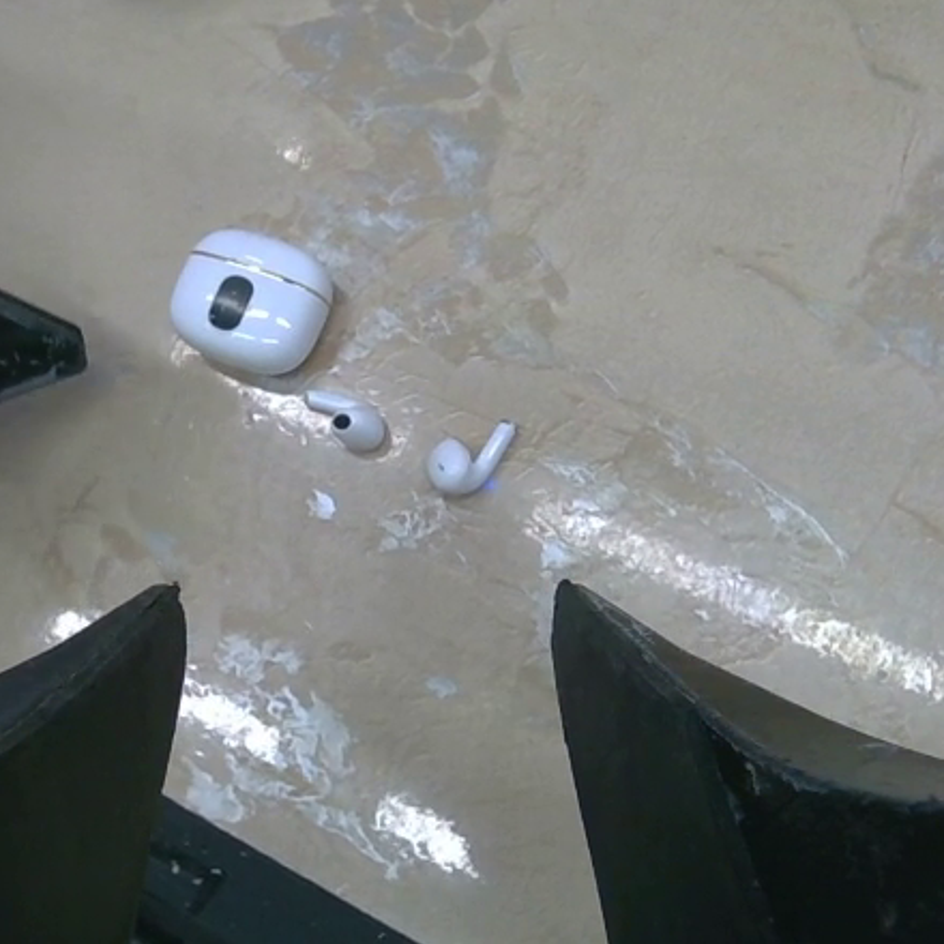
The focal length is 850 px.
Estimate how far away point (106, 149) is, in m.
0.329
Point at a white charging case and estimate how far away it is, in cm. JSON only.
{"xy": [254, 297], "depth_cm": 27.5}
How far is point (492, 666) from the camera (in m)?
0.261
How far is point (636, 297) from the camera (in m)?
0.274
